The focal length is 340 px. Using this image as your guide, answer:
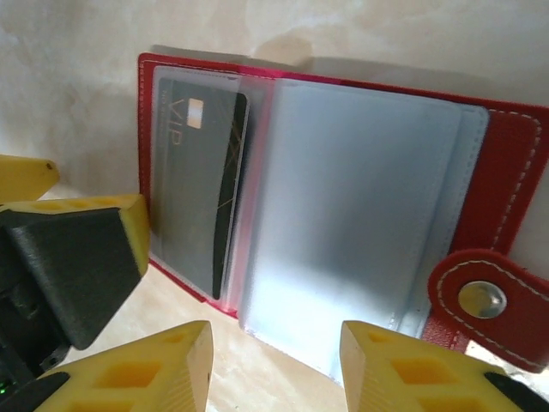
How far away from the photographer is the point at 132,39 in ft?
0.543

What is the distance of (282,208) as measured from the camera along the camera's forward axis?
0.116m

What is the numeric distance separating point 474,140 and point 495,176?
0.43 inches

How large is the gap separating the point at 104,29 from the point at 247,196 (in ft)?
0.425

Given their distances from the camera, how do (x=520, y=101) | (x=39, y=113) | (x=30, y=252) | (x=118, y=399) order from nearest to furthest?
(x=118, y=399), (x=520, y=101), (x=30, y=252), (x=39, y=113)

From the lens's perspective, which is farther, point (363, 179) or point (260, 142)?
point (260, 142)

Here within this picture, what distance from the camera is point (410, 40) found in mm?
98

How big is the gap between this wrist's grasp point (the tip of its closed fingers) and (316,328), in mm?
27

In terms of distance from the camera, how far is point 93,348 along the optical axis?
243 millimetres

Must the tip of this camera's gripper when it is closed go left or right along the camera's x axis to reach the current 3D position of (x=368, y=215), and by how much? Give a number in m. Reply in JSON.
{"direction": "right", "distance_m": 0.027}

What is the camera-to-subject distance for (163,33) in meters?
0.153

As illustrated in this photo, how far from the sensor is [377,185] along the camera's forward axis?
9.7 centimetres

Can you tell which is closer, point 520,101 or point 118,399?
point 118,399

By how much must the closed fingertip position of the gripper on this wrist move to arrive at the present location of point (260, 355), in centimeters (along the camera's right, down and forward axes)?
(-0.7, 3.1, 5.9)

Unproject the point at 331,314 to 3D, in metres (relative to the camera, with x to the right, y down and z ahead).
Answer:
(0.019, 0.035, 0.111)

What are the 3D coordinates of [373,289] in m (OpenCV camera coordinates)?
(0.030, 0.024, 0.101)

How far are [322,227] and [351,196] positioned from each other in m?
0.014

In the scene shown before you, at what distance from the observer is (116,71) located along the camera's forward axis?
17.7cm

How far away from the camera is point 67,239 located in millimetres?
117

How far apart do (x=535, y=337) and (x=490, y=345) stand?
0.033ft

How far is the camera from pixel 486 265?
0.082 m

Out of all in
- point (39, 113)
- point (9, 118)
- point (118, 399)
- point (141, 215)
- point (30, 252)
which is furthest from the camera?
point (9, 118)

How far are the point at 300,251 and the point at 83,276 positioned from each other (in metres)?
0.081

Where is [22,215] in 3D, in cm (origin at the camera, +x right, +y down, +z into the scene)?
(-8.5, 0.2, 11.3)

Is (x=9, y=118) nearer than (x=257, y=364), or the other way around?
(x=257, y=364)

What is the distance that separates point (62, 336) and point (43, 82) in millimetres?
177

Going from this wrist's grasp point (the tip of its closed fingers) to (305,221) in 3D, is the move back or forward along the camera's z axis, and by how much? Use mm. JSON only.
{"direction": "forward", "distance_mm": 18}
